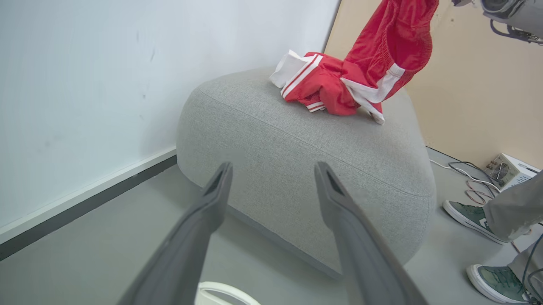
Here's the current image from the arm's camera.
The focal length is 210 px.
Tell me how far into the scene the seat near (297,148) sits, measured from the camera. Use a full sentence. The z-distance from the camera to the seat near (297,148) is 0.362 metres.
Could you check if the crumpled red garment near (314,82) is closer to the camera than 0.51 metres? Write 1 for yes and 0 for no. 1
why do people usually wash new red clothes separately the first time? the dye can bleed
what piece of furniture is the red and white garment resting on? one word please ottoman
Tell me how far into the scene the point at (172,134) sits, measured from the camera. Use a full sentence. The distance between the lens and the point at (172,134) is 0.592 metres.
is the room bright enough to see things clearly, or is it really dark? it's bright enough, with soft, even light and things easy to make out.
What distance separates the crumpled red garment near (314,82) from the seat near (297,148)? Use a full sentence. The 3D distance between the crumpled red garment near (314,82) and the seat near (297,148) comes to 0.123 metres.
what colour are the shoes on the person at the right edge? they're dark green with white soles.
